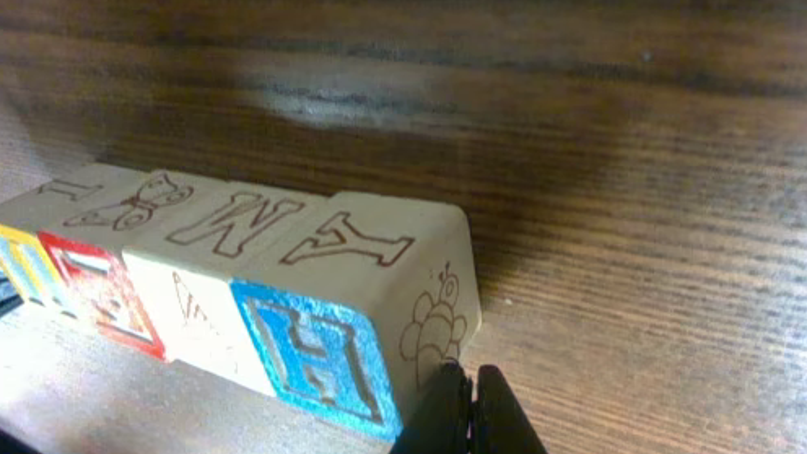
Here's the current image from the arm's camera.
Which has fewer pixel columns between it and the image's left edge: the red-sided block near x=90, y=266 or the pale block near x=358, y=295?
the red-sided block
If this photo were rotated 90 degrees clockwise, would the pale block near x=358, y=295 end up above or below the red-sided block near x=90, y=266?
below
